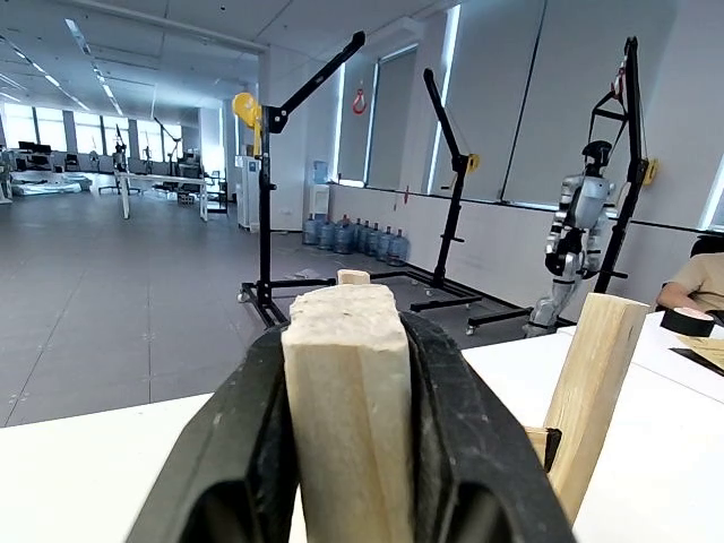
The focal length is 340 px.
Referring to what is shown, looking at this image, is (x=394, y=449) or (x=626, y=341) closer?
(x=394, y=449)

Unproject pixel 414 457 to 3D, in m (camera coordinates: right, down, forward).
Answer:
(0.010, 0.031, 0.066)

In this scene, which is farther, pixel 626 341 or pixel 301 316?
pixel 626 341

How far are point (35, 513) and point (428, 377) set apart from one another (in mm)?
408

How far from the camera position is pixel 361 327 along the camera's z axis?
0.069 metres

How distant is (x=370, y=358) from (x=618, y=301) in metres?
0.171

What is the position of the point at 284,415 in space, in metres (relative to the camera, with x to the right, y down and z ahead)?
(-0.014, 0.022, 0.064)

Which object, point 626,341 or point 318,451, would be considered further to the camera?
point 626,341

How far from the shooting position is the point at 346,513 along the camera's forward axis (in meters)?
0.068

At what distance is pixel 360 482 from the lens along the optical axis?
67 mm

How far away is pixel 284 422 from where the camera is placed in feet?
0.209

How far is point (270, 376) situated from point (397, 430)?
2.6cm

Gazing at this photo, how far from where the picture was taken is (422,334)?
7.6 centimetres

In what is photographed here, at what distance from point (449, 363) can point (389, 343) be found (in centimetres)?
1.3

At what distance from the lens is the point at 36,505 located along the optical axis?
0.294 meters

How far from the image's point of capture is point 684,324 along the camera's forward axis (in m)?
0.822

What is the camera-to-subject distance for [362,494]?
0.067 m

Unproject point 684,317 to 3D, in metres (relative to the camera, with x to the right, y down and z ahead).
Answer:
(0.780, 0.051, 0.826)

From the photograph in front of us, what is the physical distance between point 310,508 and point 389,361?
0.112 feet

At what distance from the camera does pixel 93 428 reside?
388mm
